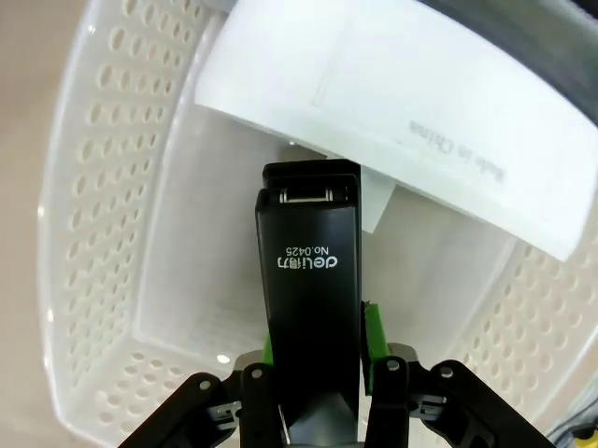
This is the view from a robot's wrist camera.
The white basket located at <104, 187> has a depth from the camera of 11.1 centimetres.
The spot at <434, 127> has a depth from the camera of 8.4 centimetres.
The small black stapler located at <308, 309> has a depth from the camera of 10.6 centimetres.
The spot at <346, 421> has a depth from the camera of 11.7 centimetres.
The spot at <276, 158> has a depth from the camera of 15.6 centimetres.
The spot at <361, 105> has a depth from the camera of 8.2 centimetres.
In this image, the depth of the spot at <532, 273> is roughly 14.7 centimetres.
